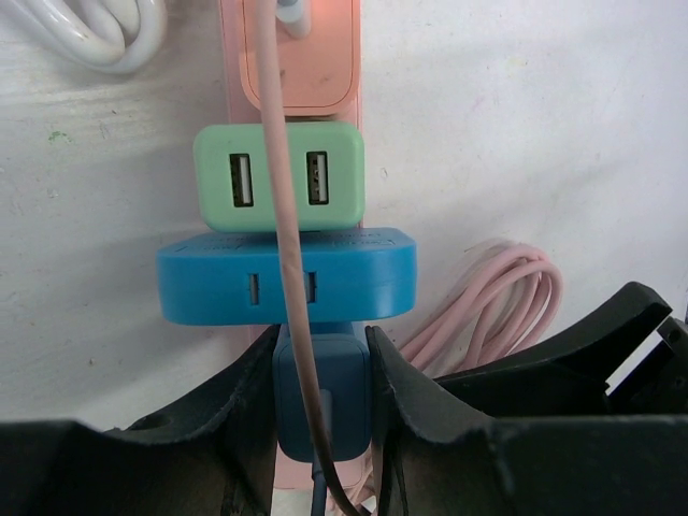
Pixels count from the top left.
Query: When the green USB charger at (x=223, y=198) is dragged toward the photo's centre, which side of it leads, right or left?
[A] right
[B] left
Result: A
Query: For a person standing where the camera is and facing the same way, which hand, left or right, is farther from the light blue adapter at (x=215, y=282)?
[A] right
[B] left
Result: A
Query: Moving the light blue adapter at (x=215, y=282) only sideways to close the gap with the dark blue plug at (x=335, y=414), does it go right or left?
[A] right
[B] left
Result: A
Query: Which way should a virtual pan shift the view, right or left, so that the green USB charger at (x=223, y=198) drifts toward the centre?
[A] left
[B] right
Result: A
